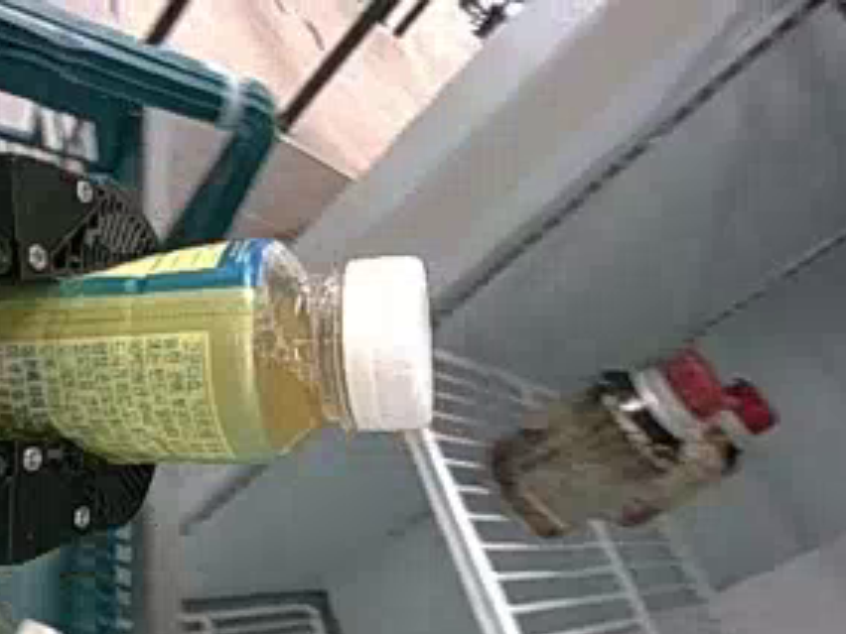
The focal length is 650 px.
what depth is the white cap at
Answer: 6 inches
